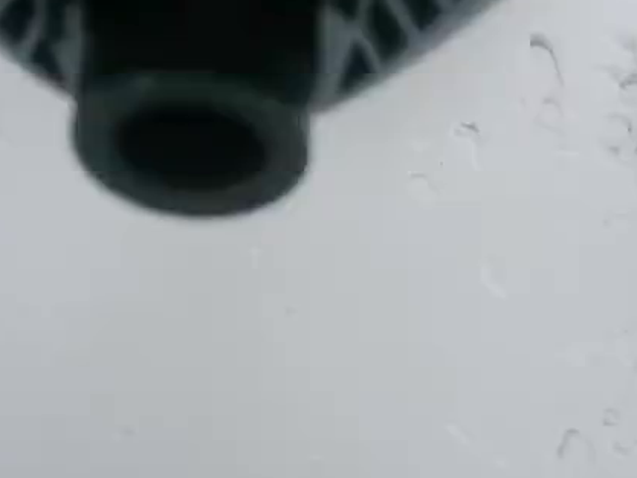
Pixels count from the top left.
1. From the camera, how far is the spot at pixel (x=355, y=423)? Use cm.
About 27.5 centimetres
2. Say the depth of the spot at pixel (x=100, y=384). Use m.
About 0.281 metres
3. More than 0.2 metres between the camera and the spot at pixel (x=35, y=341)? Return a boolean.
True
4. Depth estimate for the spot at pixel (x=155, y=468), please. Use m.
About 0.278 metres
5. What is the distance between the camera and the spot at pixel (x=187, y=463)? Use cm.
About 27.7 centimetres
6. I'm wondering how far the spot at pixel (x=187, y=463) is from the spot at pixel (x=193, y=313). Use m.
About 0.057 metres
